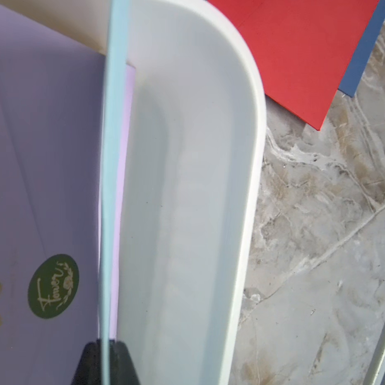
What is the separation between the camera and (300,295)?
0.254 m

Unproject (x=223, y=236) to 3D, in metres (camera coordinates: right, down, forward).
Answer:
(0.013, 0.020, 0.146)

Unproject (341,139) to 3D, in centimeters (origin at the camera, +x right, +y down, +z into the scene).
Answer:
(10.3, -3.7, 25.1)

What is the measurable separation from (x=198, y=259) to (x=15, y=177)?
10.1 centimetres

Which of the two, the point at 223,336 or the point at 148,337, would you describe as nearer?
the point at 223,336

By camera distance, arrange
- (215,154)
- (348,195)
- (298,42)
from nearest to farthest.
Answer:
(215,154)
(298,42)
(348,195)

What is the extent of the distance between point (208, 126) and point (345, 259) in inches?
7.20

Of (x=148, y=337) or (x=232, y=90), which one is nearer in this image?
(x=232, y=90)

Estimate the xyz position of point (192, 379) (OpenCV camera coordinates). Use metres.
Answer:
(-0.001, 0.092, 0.152)

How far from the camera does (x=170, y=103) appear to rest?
157 mm

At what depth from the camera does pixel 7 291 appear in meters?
0.094

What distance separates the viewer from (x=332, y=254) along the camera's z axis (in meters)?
0.264

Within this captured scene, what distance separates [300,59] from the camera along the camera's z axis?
0.219 metres

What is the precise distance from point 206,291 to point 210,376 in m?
0.038

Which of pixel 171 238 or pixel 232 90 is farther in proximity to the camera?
pixel 171 238

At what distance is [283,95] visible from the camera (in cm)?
21.5

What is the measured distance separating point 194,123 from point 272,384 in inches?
8.46

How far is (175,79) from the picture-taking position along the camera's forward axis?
148 mm

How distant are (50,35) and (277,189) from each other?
0.595ft

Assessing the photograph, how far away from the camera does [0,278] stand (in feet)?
0.300

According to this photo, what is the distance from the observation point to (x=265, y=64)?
8.16 inches

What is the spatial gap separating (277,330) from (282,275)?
4.3 centimetres

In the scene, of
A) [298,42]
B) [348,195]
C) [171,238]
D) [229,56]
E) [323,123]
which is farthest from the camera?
[348,195]
